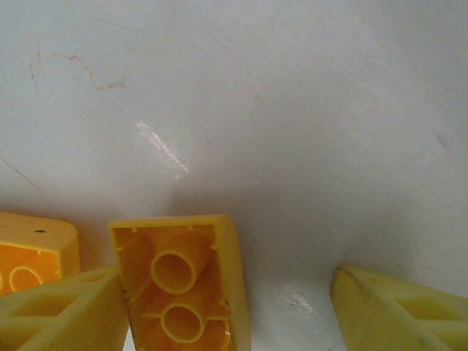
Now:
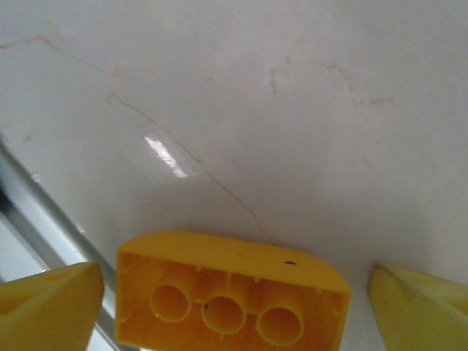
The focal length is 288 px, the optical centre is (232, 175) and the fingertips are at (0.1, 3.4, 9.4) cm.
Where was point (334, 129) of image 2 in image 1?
[85, 113]
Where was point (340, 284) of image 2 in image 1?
[56, 246]
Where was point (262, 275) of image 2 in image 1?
[3, 241]
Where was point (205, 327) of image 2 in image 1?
out of view
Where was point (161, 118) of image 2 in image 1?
out of view
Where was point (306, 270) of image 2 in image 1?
[42, 236]
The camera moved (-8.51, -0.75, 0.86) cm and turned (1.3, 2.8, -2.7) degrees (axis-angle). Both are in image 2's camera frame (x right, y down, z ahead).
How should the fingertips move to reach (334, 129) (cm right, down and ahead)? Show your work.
Same point in image 1: (85, 113)
Lens distortion: small
With the camera's turn undone = (85, 113) rotated by (-1.3, -2.8, 2.7) degrees = (71, 111)
Disparity in x = 71 − 334 = -263 px
Pixels from centre = 71 − 232 = -161 px
Depth = (focal length × move right − pixels from centre × move ahead) / disparity = (288 × (-8.51) − (-161) × 0.86) / (-263) = (-2450.88 − (-138.46)) / (-263) = -2312.42 / (-263) = 8.8 cm
Right of the camera = (x − centre x) × depth / focal length = (334 − 232) × 8.8 / 288 = 3.1 cm
Down from the camera = (y − centre y) × depth / focal length = (129 − 175) × 8.8 / 288 = -1.4 cm
Offset = (right, down, depth) − fingertips = (3.1, -1.4, 8.8) − (0.1, 3.4, 9.4) = (3.0, -4.8, -0.6) cm
Between the fingers? no
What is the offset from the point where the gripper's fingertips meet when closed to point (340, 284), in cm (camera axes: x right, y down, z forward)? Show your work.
Same point in image 1: (56, 246)
Lens distortion: small
With the camera's turn undone = (56, 246) rotated by (-1.3, -2.8, 2.7) degrees = (32, 246)
Disparity in x = 32 − 340 = -308 px
Pixels from centre = 32 − 232 = -200 px
Depth = (focal length × move right − pixels from centre × move ahead) / disparity = (288 × (-8.51) − (-200) × 0.86) / (-308) = (-2450.88 − (-172)) / (-308) = -2278.88 / (-308) = 7.4 cm
Right of the camera = (x − centre x) × depth / focal length = (340 − 232) × 7.4 / 288 = 2.8 cm
Down from the camera = (y − centre y) × depth / focal length = (284 − 175) × 7.4 / 288 = 2.8 cm
Offset = (right, down, depth) − fingertips = (2.8, 2.8, 7.4) − (0.1, 3.4, 9.4) = (2.7, -0.6, -2.0) cm
Between the fingers? maybe
